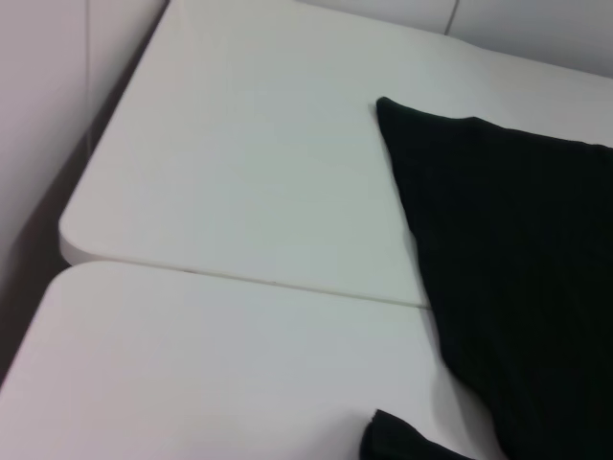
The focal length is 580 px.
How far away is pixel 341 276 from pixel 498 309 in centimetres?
10.2

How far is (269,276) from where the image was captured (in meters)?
0.356

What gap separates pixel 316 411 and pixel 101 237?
0.541 ft

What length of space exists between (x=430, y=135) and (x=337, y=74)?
0.135 metres

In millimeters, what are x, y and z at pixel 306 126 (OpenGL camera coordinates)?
(6, 96, -523)

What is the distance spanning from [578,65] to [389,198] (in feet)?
1.860

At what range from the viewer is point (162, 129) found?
459mm

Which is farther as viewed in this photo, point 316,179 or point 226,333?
point 316,179

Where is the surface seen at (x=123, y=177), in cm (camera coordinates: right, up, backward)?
(-12.1, 3.8, -40.0)

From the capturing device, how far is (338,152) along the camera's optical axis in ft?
1.636

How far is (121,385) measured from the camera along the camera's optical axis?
10.82 inches

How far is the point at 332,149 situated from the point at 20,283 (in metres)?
0.269

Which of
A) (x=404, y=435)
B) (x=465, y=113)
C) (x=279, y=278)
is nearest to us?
(x=404, y=435)

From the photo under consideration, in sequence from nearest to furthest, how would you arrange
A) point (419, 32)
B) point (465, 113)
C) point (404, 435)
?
point (404, 435), point (465, 113), point (419, 32)

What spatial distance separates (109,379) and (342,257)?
0.171 m

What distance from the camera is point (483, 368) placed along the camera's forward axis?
33.1cm

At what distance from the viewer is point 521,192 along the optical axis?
506 mm

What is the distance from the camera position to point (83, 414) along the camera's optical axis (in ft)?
0.851

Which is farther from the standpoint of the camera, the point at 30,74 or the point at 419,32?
the point at 419,32

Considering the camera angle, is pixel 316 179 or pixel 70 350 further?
pixel 316 179

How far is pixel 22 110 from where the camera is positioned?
0.411 m

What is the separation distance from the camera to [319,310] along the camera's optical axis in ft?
1.125

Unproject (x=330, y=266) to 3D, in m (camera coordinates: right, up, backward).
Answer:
(0.020, -0.022, -0.377)
